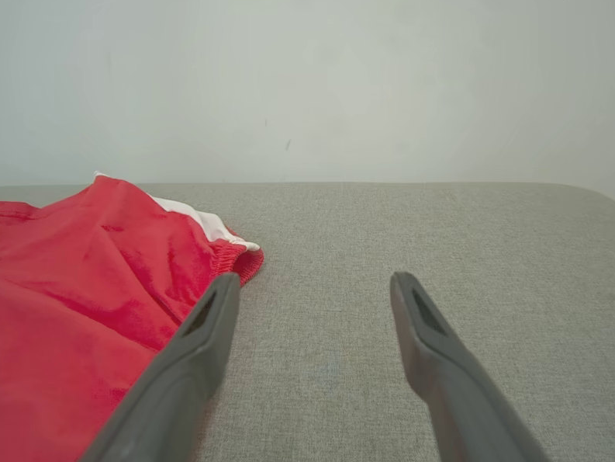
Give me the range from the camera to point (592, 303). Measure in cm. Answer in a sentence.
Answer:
The distance between the lens and point (592, 303) is 26.4 cm.
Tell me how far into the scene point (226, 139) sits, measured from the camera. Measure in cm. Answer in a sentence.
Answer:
The range from the camera to point (226, 139) is 61.3 cm.
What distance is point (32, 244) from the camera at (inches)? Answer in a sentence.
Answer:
The range from the camera to point (32, 244) is 13.1 in.
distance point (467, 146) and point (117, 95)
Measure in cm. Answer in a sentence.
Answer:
Going straight from point (467, 146) to point (117, 95) covers 54.3 cm.
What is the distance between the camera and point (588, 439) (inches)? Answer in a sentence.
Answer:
The distance from the camera to point (588, 439) is 7.1 in.
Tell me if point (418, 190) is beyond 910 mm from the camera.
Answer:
Nope
